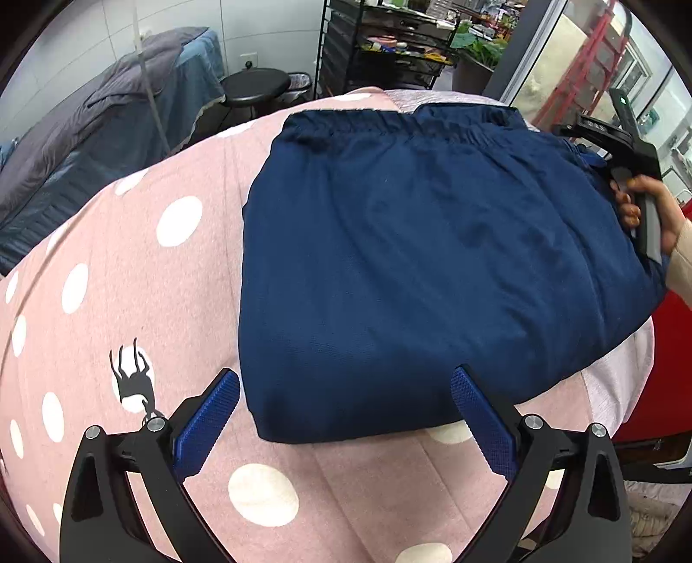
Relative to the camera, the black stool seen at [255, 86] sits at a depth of 75.9 cm.
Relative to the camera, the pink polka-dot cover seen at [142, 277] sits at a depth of 25.1 cm.
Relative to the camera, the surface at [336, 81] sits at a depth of 78.0 cm.
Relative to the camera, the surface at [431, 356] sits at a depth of 15.2 cm.
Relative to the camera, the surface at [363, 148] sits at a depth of 21.6 cm.
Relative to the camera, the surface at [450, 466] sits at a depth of 20.1 cm.
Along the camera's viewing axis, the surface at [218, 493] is 18.1 cm out.
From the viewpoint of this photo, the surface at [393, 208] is 19.7 cm away.
